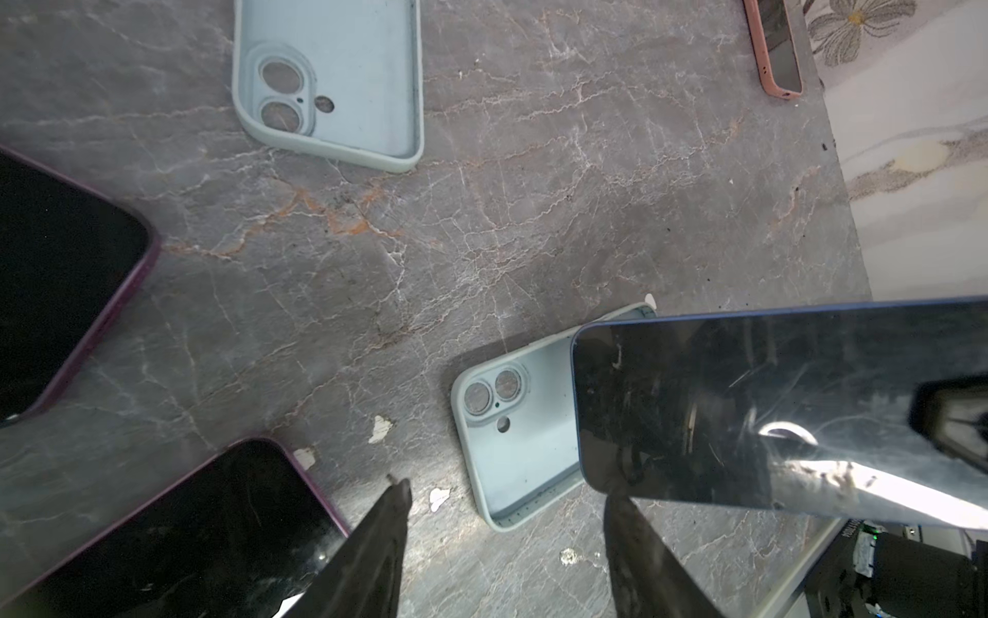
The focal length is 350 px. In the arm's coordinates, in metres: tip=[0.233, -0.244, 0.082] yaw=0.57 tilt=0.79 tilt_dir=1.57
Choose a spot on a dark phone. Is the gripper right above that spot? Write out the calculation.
Dark phone: at (104, 239)
Spot straight below the gripper: (424, 450)
Gap right in the picture ≈ -0.110 m
Gap up in the picture ≈ 0.074 m
Picture right, in the arm's axes = (cos(yaw), sin(yaw)) = (cos(0.57), sin(0.57)) = (0.842, 0.540)
Picture up, in the arm's axes = (-sin(yaw), cos(yaw)) = (-0.540, 0.842)
Move = gap right · picture right + gap up · picture up = -0.110 · (0.842, 0.540) + 0.074 · (-0.540, 0.842) = (-0.133, 0.003) m
Goal = tip + move = (0.233, -0.244) + (-0.133, 0.003) = (0.100, -0.241) m
Length of the move = √((-0.133)² + 0.003²) = 0.133 m
Lined up (within 0.02 m)? 0.133 ≥ 0.02, so no
